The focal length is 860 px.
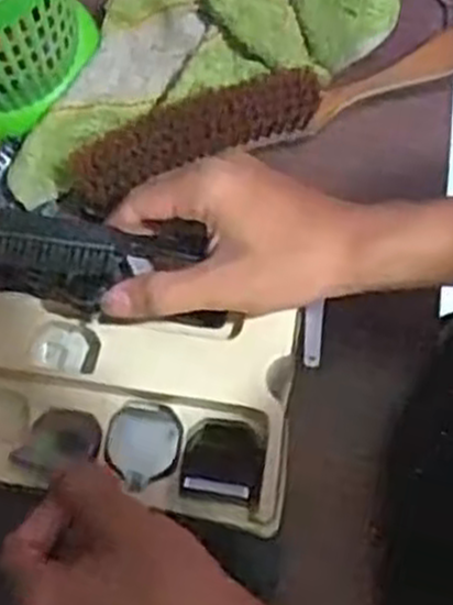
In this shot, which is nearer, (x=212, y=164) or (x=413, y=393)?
(x=212, y=164)

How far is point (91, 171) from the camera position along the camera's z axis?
483 mm

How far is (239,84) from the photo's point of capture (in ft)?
1.616

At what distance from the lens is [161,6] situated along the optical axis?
1.700 feet

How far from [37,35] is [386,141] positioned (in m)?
0.224

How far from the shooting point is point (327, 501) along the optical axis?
46.4 centimetres

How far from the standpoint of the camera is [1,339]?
0.444m

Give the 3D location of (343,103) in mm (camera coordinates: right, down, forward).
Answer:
(71, -121, 519)

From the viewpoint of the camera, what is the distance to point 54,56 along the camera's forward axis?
0.473m

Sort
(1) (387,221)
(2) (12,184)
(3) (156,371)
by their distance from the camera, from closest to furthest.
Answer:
(1) (387,221), (3) (156,371), (2) (12,184)

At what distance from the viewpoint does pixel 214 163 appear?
40.1 centimetres

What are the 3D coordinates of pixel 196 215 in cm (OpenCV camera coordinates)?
(-1.4, -4.1, 40.3)

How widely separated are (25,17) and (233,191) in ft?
0.469

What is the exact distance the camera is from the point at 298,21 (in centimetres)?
50.9

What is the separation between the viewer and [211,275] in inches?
15.47

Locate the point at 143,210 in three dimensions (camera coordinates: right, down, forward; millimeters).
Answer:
(-40, -45, 415)

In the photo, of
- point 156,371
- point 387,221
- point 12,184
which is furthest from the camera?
point 12,184

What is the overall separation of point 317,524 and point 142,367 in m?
0.121

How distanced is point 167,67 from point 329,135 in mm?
109

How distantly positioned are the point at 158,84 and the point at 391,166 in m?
0.153

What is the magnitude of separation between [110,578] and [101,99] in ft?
0.882

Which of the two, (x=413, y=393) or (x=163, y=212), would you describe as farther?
(x=413, y=393)

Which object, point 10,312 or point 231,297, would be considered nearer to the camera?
point 231,297
